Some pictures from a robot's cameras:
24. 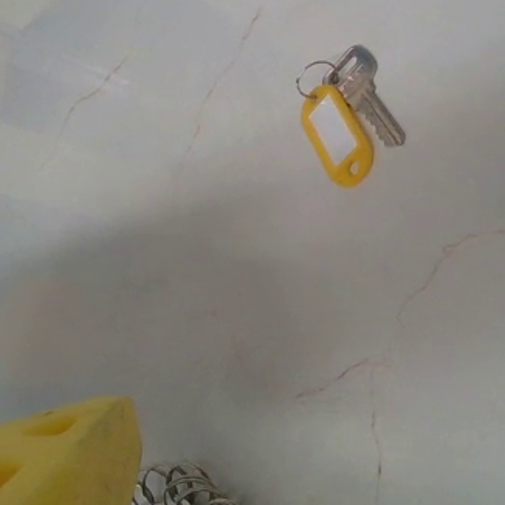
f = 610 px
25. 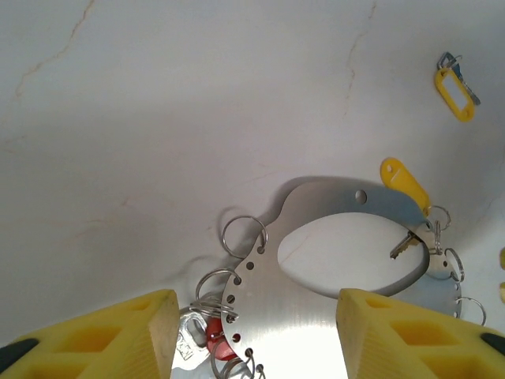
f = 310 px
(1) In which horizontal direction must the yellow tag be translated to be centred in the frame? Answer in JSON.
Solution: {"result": "left"}
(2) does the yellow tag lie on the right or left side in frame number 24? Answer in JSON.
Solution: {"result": "right"}
